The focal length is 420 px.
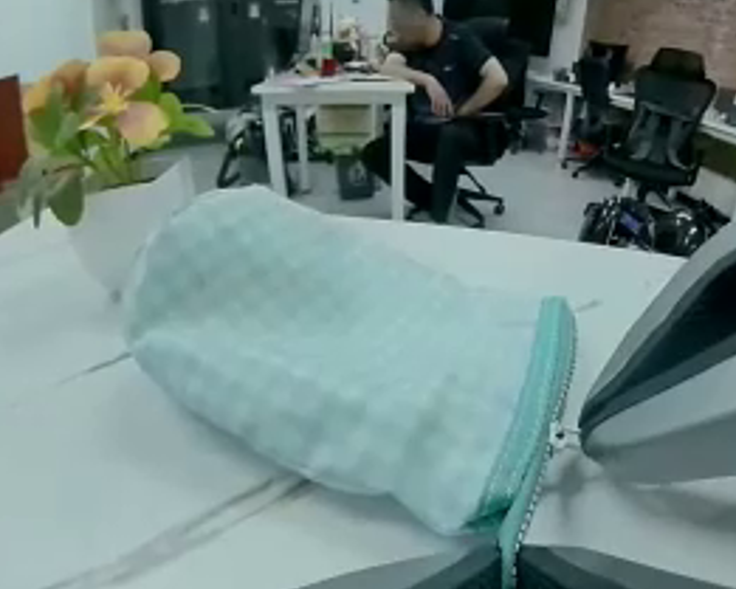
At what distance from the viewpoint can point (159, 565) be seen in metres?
0.12

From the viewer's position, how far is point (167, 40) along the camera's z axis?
4.14 meters

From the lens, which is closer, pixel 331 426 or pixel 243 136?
pixel 331 426

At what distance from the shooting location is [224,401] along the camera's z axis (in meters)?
0.15

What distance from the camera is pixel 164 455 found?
0.16 m

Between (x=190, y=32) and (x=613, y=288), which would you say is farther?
(x=190, y=32)

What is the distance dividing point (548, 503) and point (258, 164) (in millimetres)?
2912

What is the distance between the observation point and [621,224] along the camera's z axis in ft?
4.97

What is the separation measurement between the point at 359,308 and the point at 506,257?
14.5 cm

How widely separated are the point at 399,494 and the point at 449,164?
6.242ft

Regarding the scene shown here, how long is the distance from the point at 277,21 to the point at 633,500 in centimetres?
217.1

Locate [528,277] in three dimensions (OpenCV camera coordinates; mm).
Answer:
(102, -12, 261)

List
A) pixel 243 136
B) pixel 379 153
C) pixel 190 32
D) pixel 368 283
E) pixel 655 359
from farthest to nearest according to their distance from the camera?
pixel 190 32, pixel 243 136, pixel 379 153, pixel 368 283, pixel 655 359

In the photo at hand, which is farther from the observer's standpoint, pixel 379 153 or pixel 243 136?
pixel 243 136

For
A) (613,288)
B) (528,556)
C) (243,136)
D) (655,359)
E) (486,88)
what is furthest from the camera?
(243,136)

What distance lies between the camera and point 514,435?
0.13m

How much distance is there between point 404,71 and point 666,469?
2034 millimetres

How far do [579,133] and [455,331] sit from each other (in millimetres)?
3806

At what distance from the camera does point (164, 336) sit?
172 millimetres

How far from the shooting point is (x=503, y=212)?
2.51 m

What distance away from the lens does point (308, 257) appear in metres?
0.19

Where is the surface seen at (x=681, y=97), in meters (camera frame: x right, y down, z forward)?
(1.682, -1.201, 1.885)

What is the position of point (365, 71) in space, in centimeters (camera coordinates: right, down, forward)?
(-5.6, -109.8, 205.3)
